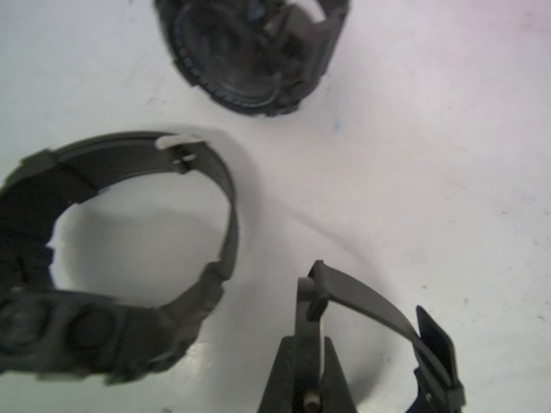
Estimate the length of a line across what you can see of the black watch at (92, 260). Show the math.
Real size ≈ 6.6 cm
Endpoints: (92, 138), (92, 373)
Size in pixels = 373 - 138 = 235 px
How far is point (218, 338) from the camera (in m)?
0.099
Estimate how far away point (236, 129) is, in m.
0.106
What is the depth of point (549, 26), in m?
0.144
